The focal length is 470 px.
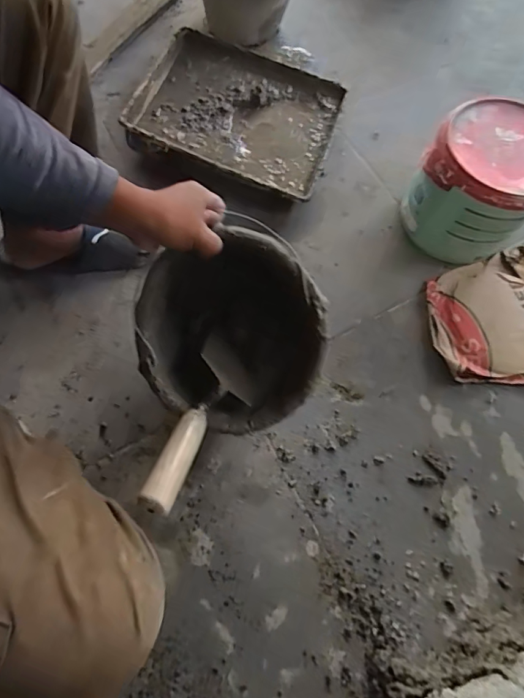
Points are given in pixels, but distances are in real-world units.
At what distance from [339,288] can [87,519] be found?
50.8cm

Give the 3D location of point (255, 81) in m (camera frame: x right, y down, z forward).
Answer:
(-0.012, -0.519, 0.837)

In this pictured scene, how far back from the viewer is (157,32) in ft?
2.97

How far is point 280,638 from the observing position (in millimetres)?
624

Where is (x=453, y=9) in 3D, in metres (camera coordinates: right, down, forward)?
(0.441, -0.781, 0.998)

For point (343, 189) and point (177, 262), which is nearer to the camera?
point (177, 262)

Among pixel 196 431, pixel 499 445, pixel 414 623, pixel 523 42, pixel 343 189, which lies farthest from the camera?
pixel 523 42

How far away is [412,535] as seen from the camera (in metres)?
0.67

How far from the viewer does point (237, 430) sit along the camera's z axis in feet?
1.96

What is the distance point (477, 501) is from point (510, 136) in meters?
0.50

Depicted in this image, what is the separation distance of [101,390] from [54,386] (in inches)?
2.71

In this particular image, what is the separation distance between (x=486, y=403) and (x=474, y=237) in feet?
0.81

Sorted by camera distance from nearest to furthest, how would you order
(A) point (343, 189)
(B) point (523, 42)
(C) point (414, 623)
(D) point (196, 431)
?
1. (D) point (196, 431)
2. (C) point (414, 623)
3. (A) point (343, 189)
4. (B) point (523, 42)

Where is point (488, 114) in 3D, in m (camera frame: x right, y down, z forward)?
(0.323, -0.338, 0.649)

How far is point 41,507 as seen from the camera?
0.39 meters

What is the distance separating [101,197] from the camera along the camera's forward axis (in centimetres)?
41.3

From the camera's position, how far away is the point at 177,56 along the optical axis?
0.83m

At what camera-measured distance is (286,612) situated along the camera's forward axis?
0.63 metres

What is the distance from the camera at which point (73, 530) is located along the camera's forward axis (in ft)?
1.29

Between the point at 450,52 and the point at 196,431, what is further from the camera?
the point at 450,52

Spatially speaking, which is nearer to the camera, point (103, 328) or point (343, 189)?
point (103, 328)

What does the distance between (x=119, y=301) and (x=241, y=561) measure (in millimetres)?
403

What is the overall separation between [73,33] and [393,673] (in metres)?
0.77
